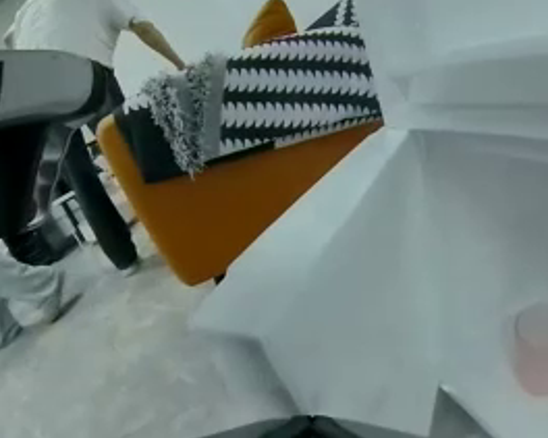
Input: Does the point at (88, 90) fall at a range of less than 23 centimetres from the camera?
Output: Yep
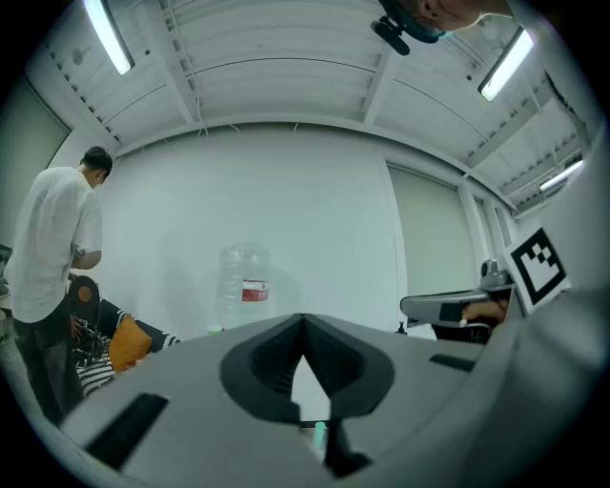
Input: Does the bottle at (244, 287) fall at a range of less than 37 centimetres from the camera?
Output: Nope
